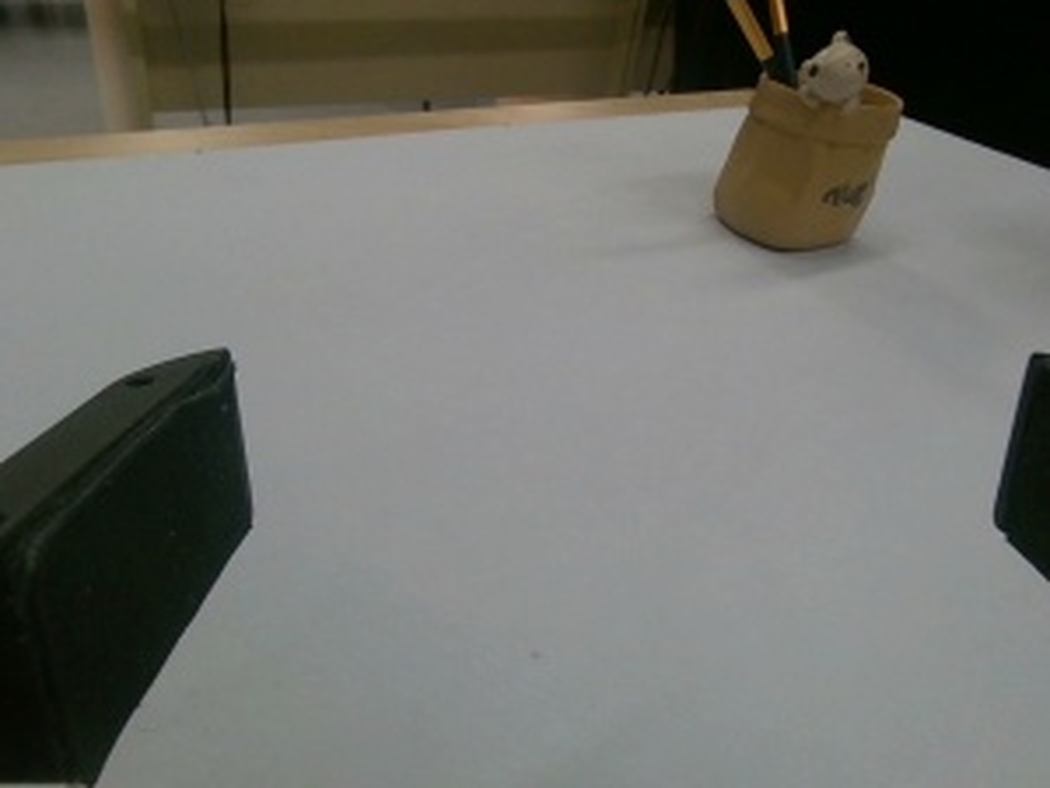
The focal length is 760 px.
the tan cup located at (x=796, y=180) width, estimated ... 2.9 inches
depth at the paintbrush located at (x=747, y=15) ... 14.6 inches
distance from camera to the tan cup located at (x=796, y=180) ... 15.0 inches
